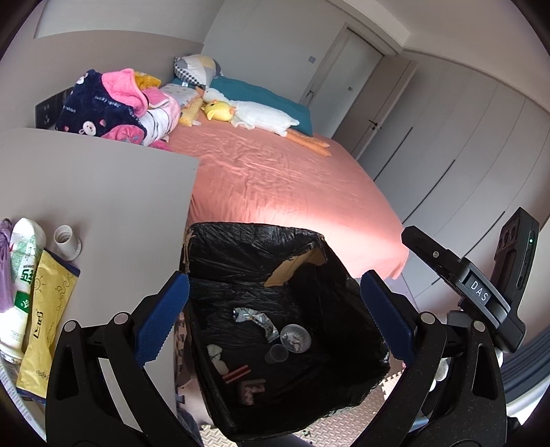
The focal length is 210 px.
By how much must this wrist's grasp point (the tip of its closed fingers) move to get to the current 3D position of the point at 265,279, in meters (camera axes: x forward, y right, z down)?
(0.438, -0.028, 0.131)

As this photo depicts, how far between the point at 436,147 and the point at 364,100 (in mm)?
1451

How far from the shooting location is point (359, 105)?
2709 mm

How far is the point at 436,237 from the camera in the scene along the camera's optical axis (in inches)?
61.58

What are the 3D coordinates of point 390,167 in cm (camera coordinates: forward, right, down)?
(222.2, 136.3, -61.8)

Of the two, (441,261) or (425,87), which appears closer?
(441,261)

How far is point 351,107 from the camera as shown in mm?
2896

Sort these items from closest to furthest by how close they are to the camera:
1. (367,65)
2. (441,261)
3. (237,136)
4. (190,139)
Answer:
(441,261)
(190,139)
(237,136)
(367,65)

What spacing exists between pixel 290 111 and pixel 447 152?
1.599m

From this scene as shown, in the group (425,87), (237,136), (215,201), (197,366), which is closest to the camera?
(197,366)

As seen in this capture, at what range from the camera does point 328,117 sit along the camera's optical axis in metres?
3.930

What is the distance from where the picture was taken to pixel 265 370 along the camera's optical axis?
388mm

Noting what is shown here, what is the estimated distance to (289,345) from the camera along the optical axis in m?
0.444

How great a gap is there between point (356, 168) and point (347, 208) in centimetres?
83.4

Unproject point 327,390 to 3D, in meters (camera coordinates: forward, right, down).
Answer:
(0.347, 0.113, 0.379)

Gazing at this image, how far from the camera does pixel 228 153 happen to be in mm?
1019

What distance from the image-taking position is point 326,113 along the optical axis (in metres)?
3.865

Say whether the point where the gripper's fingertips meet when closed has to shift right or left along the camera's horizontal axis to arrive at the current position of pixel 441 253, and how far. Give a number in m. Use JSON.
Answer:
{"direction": "right", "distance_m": 0.124}

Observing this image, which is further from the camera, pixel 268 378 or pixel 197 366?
pixel 268 378

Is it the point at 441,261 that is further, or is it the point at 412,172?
the point at 412,172

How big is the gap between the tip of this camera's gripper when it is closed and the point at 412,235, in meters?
0.118

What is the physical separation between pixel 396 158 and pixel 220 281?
96.05 inches

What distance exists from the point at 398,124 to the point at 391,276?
1.881 metres

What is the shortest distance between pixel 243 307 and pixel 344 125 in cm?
322.0

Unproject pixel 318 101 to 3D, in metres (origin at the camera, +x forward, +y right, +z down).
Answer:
(3.684, 0.844, -2.330)

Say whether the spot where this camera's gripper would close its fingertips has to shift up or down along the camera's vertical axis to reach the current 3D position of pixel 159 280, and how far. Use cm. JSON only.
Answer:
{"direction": "down", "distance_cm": 2.7}

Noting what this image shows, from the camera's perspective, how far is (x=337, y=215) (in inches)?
41.43
